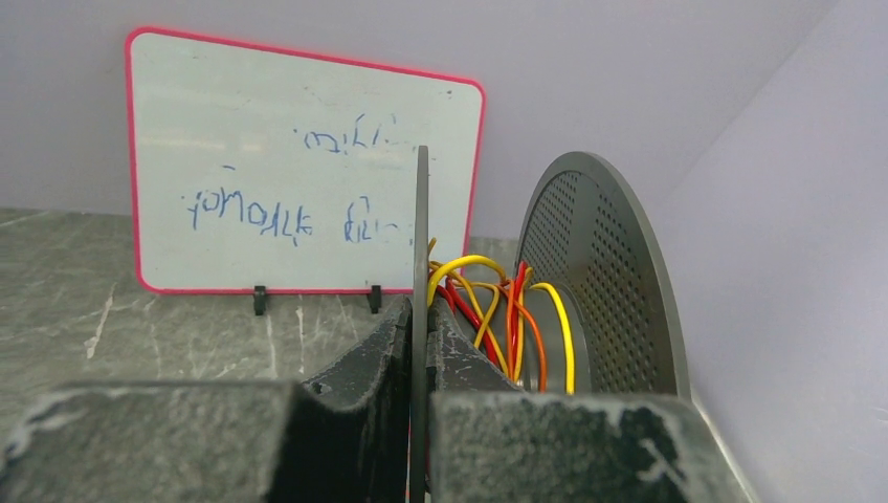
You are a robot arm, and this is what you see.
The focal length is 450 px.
Swinging the camera to the right, is the whiteboard located at (279, 133) lost from view earlier or later than the middle of the current shot? Answer in JSON. Answer: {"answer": "earlier"}
Looking at this photo's reflection in a mirror, which side of the picture is the whiteboard located at (279, 133) on, right or left? Answer in JSON. Answer: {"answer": "right"}
